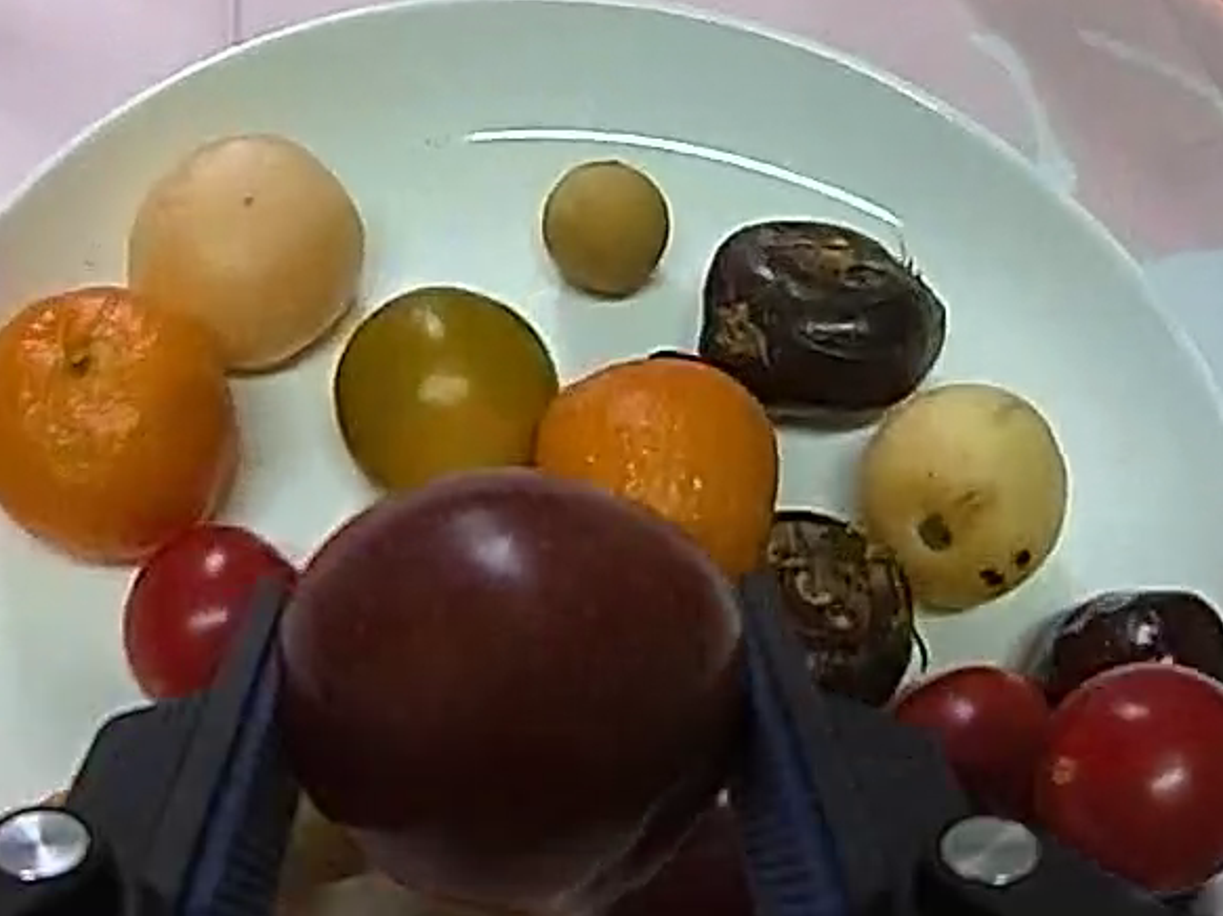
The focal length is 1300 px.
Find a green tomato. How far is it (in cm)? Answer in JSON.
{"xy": [442, 381], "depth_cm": 21.1}
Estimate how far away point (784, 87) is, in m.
0.271
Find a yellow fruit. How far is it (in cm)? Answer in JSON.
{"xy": [963, 492], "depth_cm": 20.4}
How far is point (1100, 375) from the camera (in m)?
0.238
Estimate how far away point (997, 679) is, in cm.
19.1
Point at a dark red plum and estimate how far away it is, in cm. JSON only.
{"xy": [511, 688], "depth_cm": 9.3}
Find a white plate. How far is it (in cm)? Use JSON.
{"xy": [1125, 301], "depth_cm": 23.8}
